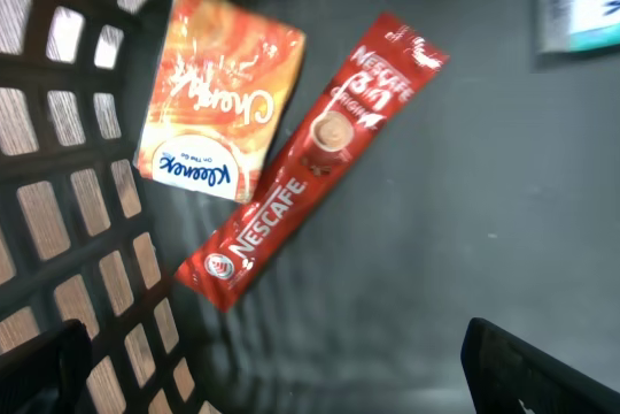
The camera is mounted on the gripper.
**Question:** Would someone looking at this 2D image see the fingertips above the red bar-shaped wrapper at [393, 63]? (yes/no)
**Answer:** No.

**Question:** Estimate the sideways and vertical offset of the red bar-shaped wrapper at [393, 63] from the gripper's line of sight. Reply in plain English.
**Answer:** Jog 4.9 cm to the right and 5.8 cm up.

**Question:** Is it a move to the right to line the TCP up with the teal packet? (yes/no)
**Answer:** yes

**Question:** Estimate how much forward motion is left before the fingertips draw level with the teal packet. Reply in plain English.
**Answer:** About 7.1 cm.

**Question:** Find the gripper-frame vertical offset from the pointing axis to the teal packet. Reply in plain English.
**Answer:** 7.3 cm up.

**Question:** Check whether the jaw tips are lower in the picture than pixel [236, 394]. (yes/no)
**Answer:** No.

